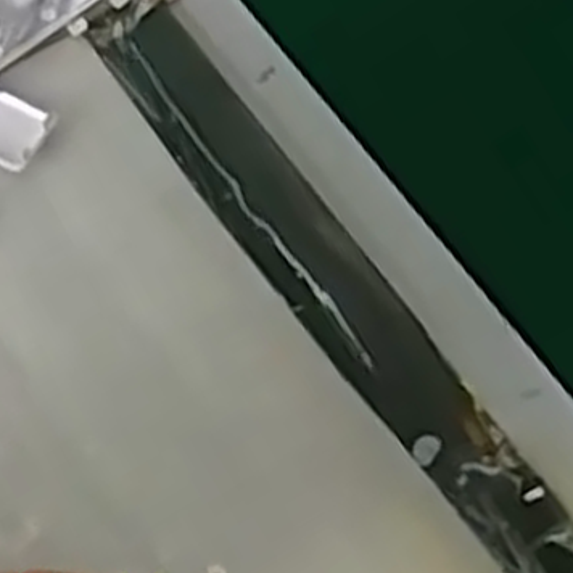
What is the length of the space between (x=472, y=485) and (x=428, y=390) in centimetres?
5.2

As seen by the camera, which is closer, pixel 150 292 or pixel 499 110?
pixel 150 292

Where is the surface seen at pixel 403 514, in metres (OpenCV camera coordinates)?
(0.055, 0.109, 0.607)

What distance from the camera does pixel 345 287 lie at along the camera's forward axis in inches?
26.00

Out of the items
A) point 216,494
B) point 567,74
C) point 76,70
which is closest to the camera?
point 216,494

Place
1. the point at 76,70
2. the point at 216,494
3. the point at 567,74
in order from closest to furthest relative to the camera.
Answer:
the point at 216,494 < the point at 76,70 < the point at 567,74

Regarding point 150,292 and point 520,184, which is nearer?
point 150,292

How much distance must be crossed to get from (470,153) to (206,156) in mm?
276

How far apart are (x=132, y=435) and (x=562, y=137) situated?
1.356ft

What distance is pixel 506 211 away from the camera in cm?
88.8

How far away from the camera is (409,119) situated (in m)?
0.890

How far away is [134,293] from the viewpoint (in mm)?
640

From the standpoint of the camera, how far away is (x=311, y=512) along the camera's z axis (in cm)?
60.8

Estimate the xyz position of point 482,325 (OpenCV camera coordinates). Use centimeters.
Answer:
(10.1, 2.0, 66.0)

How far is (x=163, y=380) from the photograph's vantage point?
2.066 feet

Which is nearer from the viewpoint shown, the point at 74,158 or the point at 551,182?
the point at 74,158

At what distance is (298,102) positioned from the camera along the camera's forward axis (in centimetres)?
70.0

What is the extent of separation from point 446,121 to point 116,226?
0.326 m

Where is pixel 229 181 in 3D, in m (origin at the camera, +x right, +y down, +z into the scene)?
(-0.032, -0.059, 0.676)

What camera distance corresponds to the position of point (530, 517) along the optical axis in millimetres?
619

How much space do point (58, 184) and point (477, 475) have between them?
0.263 meters

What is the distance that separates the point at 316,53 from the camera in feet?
2.862

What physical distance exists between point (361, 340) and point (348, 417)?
43 millimetres
